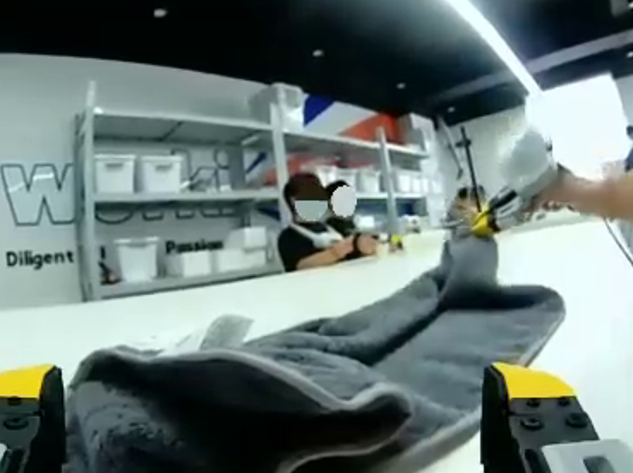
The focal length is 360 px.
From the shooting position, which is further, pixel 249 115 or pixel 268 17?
pixel 249 115

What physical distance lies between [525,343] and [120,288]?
2.168 metres

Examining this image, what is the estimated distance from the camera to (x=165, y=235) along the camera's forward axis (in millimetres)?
2780

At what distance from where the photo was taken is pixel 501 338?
1.022ft

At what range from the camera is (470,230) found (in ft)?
1.732

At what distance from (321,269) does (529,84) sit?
15.653ft

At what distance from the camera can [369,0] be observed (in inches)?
105.52

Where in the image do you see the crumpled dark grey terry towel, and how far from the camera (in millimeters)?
(282, 393), 140 millimeters

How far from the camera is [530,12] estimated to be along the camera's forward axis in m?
3.033

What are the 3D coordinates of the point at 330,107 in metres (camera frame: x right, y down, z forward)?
(0.199, -1.637, 4.432)

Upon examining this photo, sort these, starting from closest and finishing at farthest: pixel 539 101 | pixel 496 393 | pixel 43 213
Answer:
pixel 496 393 → pixel 43 213 → pixel 539 101

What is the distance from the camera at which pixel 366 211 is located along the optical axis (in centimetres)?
423.3

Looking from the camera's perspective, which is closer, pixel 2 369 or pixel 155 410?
pixel 155 410

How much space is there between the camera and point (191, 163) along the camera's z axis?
299.5cm

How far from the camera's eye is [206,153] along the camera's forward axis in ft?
10.203

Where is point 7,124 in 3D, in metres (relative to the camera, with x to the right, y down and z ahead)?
(-2.239, -0.798, 1.854)

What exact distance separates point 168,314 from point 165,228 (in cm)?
230.3

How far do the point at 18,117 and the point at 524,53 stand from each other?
18.843 feet
